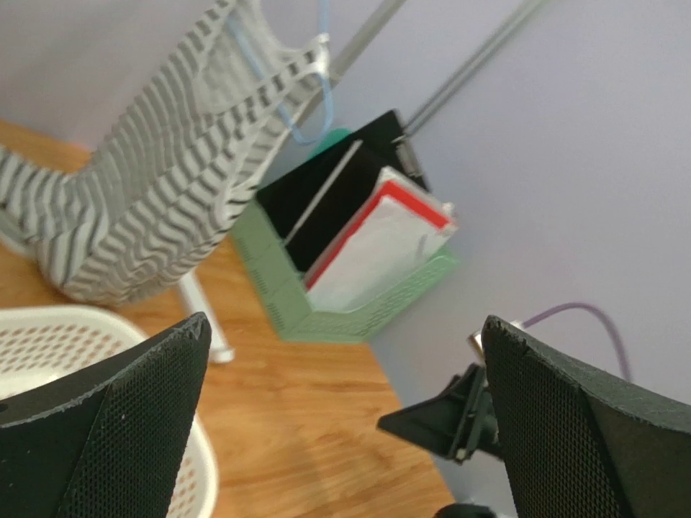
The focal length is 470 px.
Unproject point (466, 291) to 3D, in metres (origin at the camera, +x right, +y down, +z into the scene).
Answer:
(0.248, 0.066, 0.958)

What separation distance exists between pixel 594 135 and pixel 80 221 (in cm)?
86.3

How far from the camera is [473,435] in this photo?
468mm

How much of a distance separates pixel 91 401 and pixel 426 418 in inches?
17.09

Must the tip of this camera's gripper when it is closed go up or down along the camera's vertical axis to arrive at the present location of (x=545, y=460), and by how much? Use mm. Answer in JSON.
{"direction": "down", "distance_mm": 23}

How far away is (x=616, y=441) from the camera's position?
0.073 meters

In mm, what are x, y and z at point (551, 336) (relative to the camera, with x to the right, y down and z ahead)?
(380, 143, 855)

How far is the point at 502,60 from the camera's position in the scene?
3.280ft

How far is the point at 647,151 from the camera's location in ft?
2.686

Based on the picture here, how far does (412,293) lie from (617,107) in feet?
1.687

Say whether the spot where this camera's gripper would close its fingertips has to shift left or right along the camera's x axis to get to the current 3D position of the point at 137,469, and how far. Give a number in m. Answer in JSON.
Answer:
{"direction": "left", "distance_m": 0.043}

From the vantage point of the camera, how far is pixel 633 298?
795mm

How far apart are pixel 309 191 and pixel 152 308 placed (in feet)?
1.141

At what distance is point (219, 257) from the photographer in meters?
0.847

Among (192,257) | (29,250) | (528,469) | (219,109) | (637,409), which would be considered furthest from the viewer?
(29,250)

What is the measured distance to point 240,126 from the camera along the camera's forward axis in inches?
16.65

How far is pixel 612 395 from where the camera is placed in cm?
8.3

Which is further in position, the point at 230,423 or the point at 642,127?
the point at 642,127

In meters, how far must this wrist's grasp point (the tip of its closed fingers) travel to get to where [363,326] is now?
0.811

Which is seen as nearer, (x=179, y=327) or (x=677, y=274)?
(x=179, y=327)

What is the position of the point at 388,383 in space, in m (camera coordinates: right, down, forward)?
(0.090, 0.261, 0.981)

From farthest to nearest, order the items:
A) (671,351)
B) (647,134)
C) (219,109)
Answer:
(647,134) > (671,351) > (219,109)

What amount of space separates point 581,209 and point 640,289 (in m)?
0.174

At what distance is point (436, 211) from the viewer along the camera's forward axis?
0.855m

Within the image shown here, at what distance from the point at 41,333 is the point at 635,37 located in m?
1.042

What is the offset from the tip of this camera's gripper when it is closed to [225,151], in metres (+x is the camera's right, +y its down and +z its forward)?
(-0.110, -0.119, 0.281)

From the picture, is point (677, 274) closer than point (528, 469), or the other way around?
point (528, 469)
